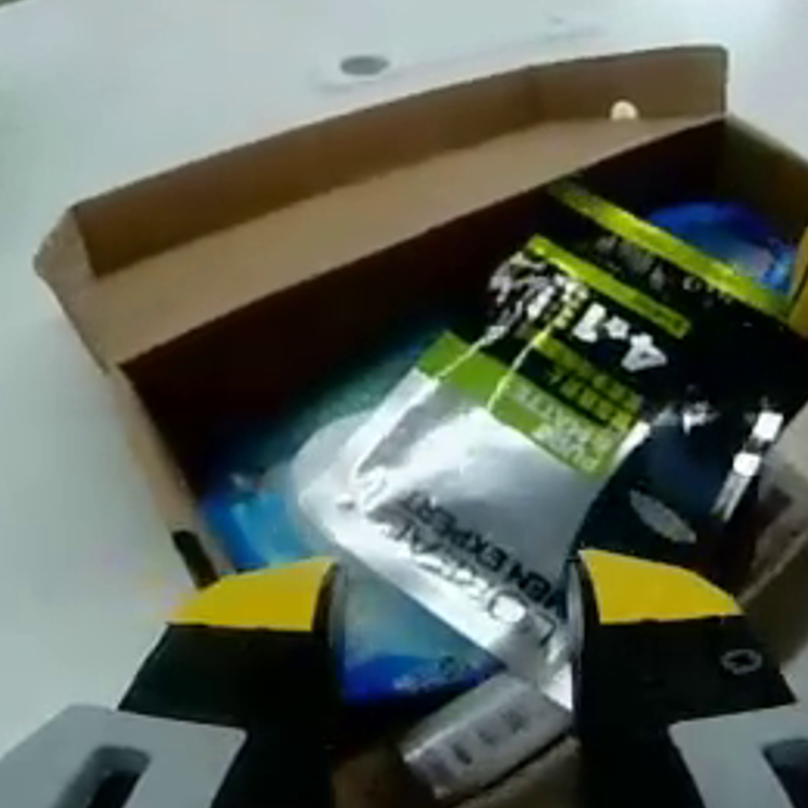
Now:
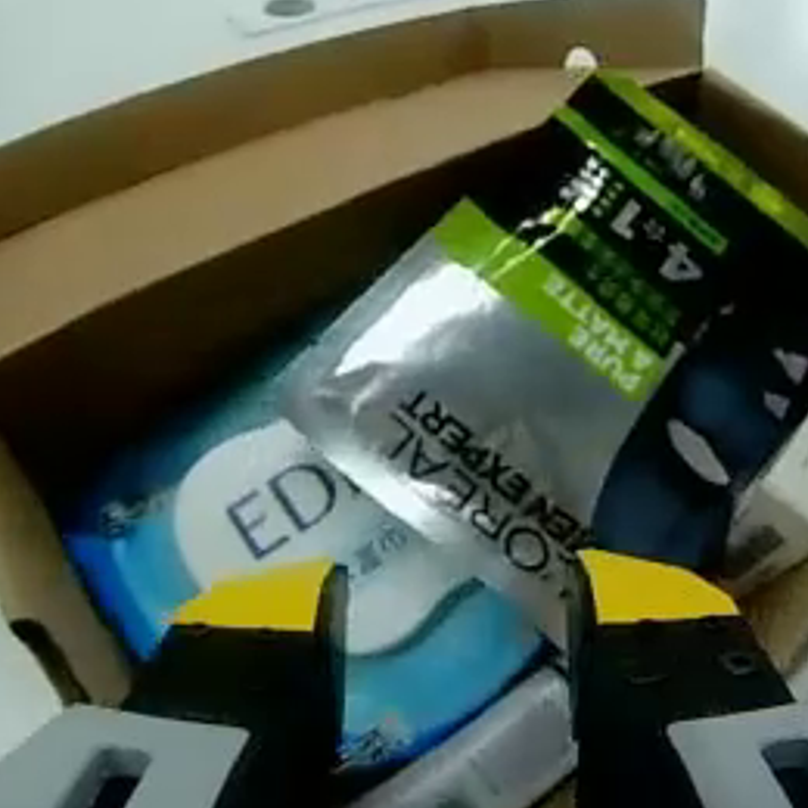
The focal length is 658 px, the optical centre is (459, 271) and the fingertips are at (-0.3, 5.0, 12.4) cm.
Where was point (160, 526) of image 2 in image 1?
[272, 494]
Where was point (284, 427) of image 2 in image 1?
[376, 413]
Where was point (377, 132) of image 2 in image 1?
[453, 176]
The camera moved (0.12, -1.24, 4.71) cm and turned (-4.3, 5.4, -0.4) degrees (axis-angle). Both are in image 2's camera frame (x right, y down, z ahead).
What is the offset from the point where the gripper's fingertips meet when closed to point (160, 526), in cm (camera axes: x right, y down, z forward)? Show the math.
Match in image 1: (272, 494)
Lens distortion: too large to triangulate
Depth by eye ≈ 15.7 cm
Right of the camera ≈ -8.2 cm
Down from the camera ≈ 7.0 cm
From the fingertips = (right, down, depth) - fingertips = (-8.2, 7.0, 15.7) - (-0.3, 5.0, 12.4) = (-7.9, 2.0, 3.3) cm
Between the fingers? no
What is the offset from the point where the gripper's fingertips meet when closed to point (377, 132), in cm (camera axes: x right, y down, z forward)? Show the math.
Match in image 1: (453, 176)
Lens distortion: too large to triangulate
Depth by eye ≈ 25.3 cm
Right of the camera ≈ -3.2 cm
Down from the camera ≈ -5.5 cm
From the fingertips = (right, down, depth) - fingertips = (-3.2, -5.5, 25.3) - (-0.3, 5.0, 12.4) = (-2.9, -10.5, 12.9) cm
Between the fingers? no
